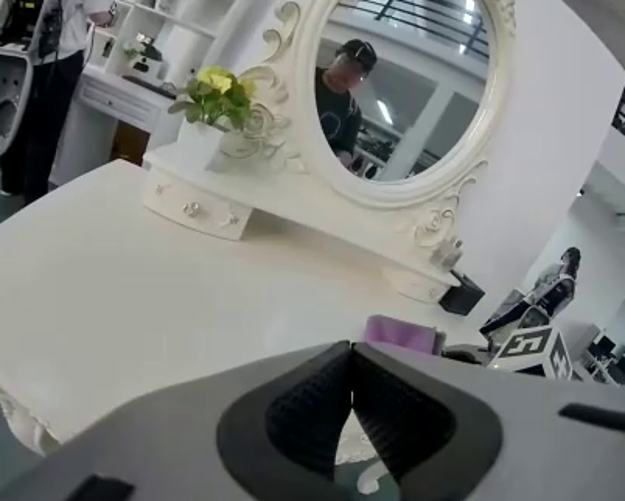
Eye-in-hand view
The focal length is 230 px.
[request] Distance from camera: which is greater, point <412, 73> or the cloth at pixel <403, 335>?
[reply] It's point <412, 73>.
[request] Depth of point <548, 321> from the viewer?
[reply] About 167.5 cm from the camera.
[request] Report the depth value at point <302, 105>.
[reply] 38.8 cm from the camera.
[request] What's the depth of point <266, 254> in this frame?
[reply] The depth is 42.3 cm.
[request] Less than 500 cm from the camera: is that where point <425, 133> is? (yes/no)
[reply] Yes
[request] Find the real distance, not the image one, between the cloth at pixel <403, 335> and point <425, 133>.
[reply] I get 311.7 cm.
